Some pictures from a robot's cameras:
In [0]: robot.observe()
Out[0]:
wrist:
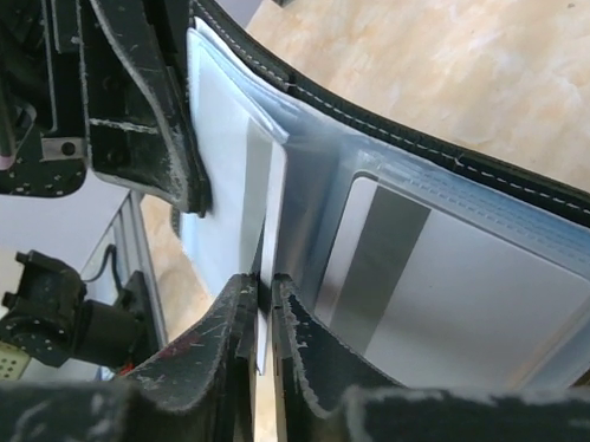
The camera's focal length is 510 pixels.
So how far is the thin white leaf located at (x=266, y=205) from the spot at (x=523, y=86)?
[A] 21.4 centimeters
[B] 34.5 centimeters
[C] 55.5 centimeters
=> [A]
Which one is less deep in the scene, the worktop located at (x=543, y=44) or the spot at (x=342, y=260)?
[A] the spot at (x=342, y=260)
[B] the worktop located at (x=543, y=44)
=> [A]
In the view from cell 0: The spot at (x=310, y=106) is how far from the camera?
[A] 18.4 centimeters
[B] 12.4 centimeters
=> [B]
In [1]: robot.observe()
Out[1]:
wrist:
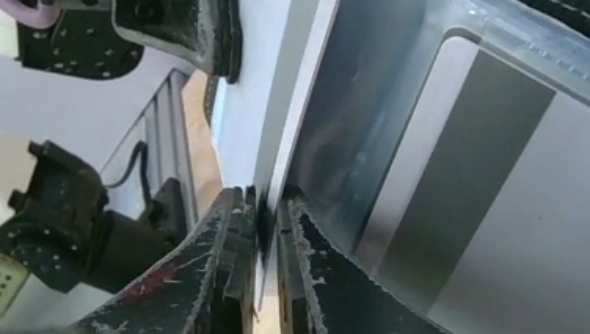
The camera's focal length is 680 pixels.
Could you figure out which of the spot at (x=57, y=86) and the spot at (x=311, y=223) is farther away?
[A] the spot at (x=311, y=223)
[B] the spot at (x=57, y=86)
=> [B]
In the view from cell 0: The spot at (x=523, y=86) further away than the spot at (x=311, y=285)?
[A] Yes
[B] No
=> [A]
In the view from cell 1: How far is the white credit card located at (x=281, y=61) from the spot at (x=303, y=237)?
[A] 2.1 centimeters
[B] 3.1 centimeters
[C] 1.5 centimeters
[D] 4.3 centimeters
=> [D]
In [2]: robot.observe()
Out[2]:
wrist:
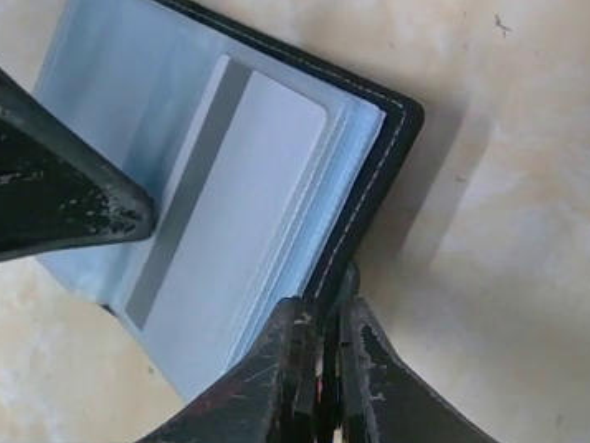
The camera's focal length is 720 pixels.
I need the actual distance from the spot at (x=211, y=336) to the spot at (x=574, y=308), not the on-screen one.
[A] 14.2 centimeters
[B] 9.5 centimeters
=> [B]
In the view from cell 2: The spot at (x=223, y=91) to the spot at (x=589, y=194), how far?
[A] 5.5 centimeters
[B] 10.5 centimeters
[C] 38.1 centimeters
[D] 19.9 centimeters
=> [B]
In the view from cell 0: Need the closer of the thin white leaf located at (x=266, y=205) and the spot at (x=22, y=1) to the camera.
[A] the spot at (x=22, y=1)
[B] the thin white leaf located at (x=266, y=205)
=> [B]
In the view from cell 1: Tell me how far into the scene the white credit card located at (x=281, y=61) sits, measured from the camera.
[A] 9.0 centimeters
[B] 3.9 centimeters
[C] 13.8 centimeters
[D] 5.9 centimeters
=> [C]
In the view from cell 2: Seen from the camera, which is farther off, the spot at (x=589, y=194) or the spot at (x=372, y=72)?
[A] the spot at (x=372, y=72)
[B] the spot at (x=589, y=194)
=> [A]
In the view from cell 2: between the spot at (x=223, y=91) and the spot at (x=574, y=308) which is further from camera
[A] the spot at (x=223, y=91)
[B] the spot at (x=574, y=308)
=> [A]
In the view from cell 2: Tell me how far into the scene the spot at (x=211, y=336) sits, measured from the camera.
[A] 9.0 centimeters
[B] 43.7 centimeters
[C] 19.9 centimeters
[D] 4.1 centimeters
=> [C]
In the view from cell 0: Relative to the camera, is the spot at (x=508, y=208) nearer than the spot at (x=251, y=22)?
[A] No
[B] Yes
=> [B]
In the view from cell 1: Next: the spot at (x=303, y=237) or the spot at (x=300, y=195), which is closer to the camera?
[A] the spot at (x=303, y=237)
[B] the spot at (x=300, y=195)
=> [A]
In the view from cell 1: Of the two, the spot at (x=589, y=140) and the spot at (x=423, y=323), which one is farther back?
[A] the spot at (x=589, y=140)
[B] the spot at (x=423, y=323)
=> [A]
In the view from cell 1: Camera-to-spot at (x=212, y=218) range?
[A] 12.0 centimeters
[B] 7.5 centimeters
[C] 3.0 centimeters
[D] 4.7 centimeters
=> [A]
